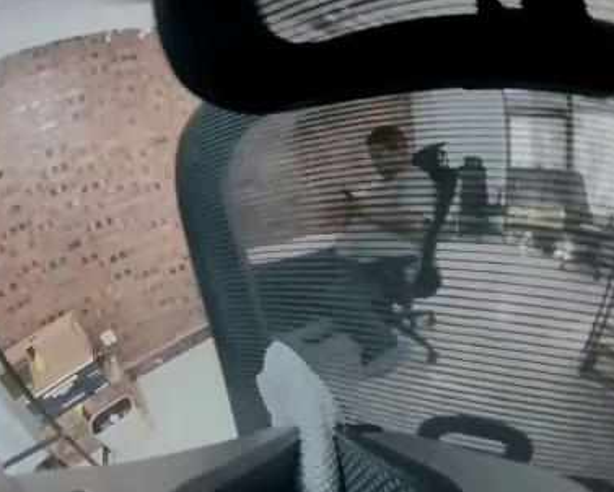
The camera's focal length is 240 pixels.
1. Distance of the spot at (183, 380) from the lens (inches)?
53 in
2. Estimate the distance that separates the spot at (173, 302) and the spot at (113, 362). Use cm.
57 cm
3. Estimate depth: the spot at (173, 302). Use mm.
1607 mm
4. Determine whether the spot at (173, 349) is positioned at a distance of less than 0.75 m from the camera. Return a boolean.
false
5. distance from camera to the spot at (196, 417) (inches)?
42 in
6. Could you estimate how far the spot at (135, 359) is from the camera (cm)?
143 cm
